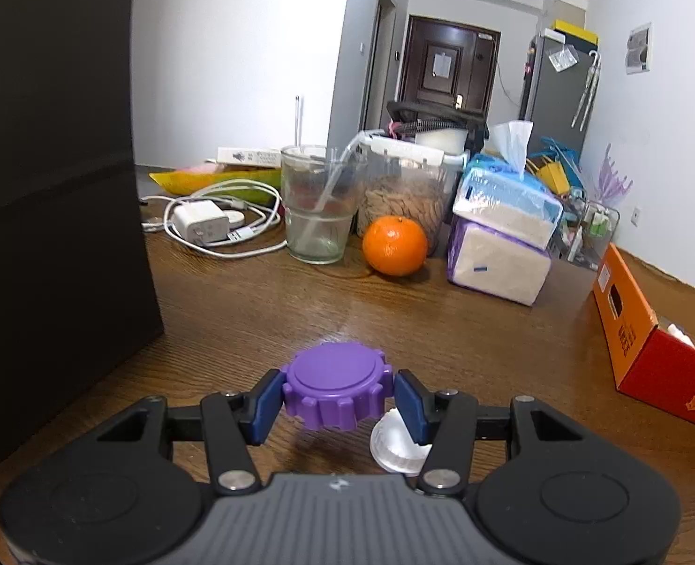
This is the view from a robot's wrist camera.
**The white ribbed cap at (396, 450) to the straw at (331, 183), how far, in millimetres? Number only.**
239

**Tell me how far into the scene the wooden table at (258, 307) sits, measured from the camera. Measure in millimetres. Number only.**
286

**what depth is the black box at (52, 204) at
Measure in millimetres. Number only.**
132

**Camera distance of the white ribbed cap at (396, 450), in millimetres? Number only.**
169

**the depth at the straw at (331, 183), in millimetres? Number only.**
320

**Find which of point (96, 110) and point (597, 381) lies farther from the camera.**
point (597, 381)

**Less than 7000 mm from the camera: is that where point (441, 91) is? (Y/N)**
Y

